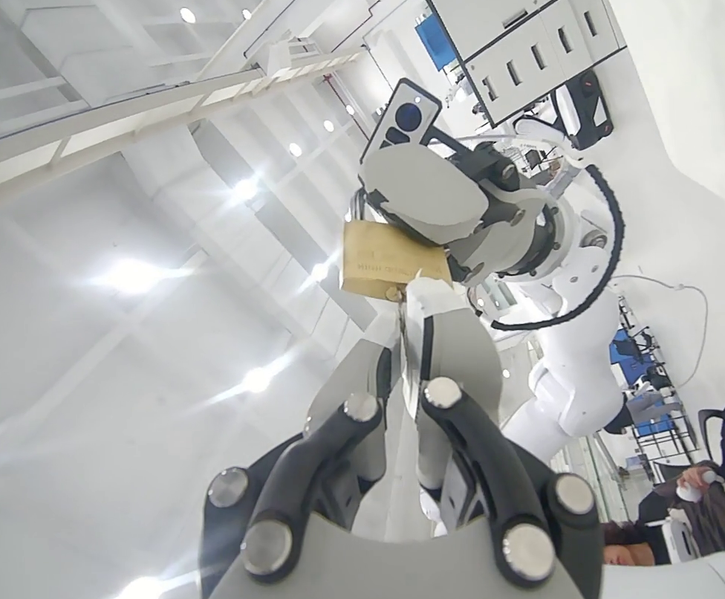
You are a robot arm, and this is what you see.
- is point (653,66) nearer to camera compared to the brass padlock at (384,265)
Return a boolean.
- False
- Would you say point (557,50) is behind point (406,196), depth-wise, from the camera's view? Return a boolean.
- True
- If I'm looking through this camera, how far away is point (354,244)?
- 0.144 m
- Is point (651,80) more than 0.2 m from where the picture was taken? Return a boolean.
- True
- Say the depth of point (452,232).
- 0.147 m
